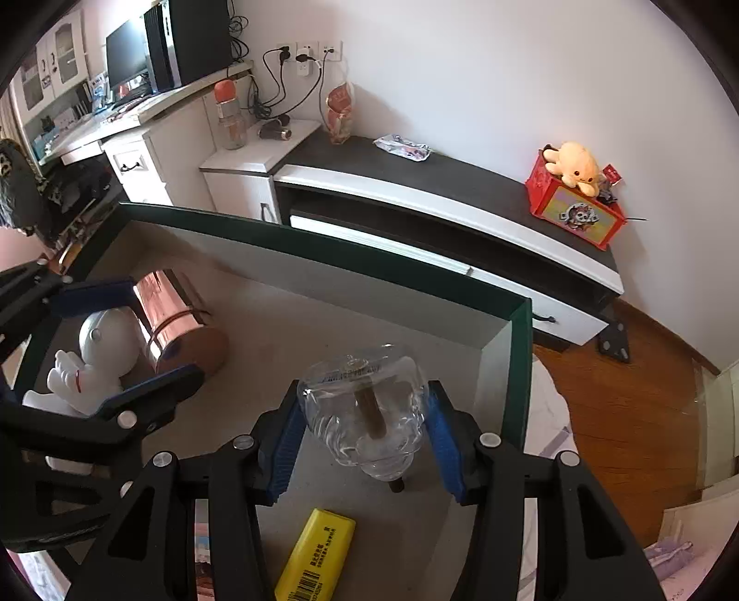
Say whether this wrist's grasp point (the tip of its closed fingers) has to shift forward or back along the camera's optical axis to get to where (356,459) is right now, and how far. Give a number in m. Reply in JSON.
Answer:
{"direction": "back", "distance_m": 0.034}

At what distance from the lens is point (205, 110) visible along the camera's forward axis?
2.104 ft

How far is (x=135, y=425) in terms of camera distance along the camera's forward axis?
70 mm

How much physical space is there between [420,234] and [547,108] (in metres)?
0.634

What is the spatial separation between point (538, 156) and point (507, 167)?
12.7cm

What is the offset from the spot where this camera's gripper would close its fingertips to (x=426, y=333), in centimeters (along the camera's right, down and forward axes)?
(3.4, -2.7, 3.0)

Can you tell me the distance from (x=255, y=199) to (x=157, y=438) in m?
0.874

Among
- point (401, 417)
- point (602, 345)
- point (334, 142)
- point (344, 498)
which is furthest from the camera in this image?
point (602, 345)

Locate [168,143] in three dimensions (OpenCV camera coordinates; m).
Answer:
(-0.583, -0.515, 0.581)

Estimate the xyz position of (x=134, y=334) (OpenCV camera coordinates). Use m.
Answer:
(-0.131, 0.010, 0.123)

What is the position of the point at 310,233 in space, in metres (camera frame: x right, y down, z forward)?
(-0.025, -0.039, 0.127)

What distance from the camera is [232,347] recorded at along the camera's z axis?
15.3 centimetres

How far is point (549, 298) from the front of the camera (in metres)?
0.760

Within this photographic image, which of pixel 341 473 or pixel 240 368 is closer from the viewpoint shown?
pixel 341 473

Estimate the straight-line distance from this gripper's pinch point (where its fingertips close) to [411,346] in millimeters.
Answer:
44

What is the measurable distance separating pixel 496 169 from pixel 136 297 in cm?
107.8

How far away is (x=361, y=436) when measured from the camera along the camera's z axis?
0.095m

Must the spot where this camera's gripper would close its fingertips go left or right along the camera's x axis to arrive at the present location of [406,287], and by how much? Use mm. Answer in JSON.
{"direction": "right", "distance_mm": 19}

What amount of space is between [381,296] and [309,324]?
0.047 metres

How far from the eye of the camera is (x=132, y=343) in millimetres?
123

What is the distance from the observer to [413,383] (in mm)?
99

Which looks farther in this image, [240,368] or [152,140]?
[152,140]

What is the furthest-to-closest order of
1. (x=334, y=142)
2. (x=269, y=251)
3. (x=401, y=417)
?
(x=334, y=142)
(x=269, y=251)
(x=401, y=417)

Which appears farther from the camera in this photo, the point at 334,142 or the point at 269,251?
the point at 334,142

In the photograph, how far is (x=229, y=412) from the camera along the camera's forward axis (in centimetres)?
13.4

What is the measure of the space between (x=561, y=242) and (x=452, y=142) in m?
0.499

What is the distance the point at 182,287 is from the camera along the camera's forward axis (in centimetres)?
12.5
